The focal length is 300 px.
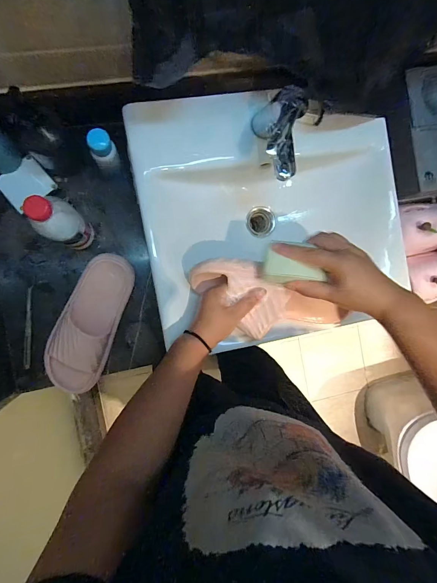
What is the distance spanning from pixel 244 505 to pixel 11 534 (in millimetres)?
603

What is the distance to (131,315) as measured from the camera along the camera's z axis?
60.6cm

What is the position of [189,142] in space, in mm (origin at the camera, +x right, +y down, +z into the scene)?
(-50, -255, 509)

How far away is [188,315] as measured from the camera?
1.651ft

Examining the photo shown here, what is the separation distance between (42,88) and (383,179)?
1.962 ft

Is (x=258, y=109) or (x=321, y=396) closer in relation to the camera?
(x=258, y=109)

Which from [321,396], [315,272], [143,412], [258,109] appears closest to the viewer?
[143,412]

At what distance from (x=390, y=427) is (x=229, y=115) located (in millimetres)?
1246

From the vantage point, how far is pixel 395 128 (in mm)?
558

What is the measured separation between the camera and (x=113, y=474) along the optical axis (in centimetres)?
32.5

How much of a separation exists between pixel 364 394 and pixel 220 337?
45.53 inches

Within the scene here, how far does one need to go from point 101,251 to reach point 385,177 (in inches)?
22.08

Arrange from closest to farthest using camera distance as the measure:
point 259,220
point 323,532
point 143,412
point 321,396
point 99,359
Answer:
point 323,532 → point 143,412 → point 99,359 → point 259,220 → point 321,396

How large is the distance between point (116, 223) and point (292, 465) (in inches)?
20.43

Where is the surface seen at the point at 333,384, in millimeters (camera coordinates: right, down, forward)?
(523, 424, 1418)

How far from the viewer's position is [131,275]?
1.941 ft

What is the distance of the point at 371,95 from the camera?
52.9 cm

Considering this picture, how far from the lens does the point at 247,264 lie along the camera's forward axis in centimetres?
45.8

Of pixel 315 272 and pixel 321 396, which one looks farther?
pixel 321 396

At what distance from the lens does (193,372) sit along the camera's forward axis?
1.407 ft

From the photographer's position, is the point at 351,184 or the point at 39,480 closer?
the point at 351,184

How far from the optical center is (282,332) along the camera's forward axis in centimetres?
53.9

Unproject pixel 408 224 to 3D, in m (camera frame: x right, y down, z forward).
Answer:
(0.393, -0.140, 0.640)
